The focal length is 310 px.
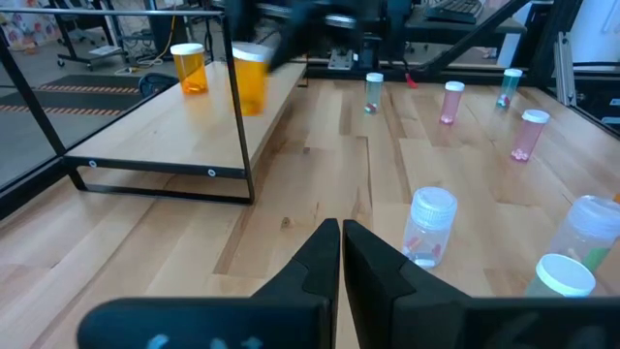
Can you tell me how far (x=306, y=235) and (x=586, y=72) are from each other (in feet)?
2.186

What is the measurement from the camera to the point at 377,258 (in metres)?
0.075

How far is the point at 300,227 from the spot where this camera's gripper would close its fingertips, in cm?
17.1

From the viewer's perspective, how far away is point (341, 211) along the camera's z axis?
29.4 centimetres

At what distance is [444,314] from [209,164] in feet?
0.960

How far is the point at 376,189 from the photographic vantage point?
31.8 cm

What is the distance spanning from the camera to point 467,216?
0.949ft

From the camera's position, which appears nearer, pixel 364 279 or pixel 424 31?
pixel 364 279

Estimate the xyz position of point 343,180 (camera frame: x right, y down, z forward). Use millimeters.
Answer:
(32, 3, 329)

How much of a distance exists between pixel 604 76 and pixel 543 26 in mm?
145

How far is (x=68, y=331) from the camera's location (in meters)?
0.207

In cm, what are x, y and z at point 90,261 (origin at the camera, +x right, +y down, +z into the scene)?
(-17.9, 6.7, 25.0)

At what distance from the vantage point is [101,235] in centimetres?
27.1

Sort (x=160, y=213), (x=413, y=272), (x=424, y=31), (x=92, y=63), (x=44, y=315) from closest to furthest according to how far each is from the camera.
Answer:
(x=413, y=272) → (x=44, y=315) → (x=160, y=213) → (x=424, y=31) → (x=92, y=63)

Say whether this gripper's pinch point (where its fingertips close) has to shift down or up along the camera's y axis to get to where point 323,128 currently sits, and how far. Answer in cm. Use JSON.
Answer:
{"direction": "up", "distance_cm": 8.4}

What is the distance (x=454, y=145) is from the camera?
1.256 feet

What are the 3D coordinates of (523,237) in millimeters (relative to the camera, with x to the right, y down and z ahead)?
(182, 52, 269)

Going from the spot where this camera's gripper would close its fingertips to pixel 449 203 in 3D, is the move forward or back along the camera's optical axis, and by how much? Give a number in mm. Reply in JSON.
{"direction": "forward", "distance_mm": 123}

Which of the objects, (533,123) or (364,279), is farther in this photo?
(533,123)

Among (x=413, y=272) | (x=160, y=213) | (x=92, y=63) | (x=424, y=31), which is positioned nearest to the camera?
(x=413, y=272)

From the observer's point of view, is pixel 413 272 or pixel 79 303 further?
pixel 79 303

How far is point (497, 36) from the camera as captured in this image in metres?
0.633

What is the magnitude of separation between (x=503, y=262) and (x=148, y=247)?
29.0cm

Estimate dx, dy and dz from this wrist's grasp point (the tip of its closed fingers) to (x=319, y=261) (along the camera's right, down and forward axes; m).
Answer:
(-0.009, 0.000, -0.037)

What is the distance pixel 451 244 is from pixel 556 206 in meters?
0.125

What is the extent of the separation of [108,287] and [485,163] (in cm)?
38.2

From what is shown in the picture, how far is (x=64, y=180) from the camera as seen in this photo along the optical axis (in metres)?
0.330
